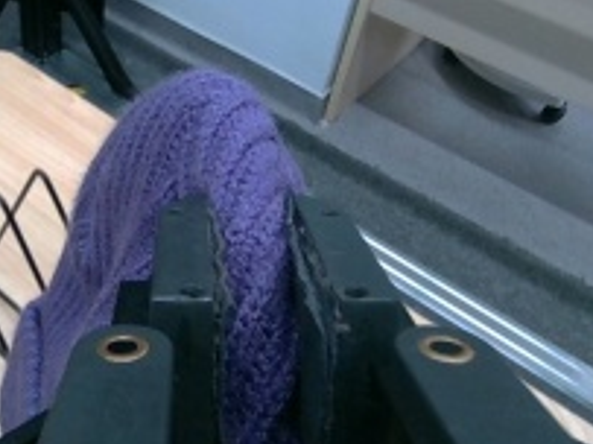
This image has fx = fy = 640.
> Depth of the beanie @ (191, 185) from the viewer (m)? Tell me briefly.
The beanie @ (191, 185) is at a depth of 0.116 m.
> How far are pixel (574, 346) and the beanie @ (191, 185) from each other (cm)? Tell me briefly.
A string stretched from pixel (574, 346) to the beanie @ (191, 185) would measure 133.9 cm.
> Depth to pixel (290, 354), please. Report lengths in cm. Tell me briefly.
From where the picture was taken, pixel (290, 354) is about 9.4 cm away.
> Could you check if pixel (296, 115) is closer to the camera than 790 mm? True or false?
False.
